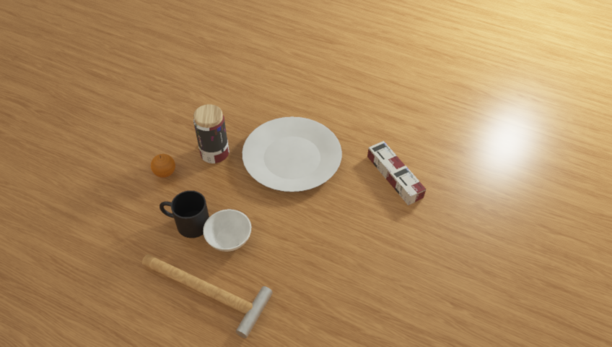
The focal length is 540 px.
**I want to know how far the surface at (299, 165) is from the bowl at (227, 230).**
0.26 metres.

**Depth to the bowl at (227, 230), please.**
1.26 metres.

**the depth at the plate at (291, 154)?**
1.41 metres.

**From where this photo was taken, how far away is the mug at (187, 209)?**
1.28 metres.

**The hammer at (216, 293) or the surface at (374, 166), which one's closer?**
The hammer at (216, 293).

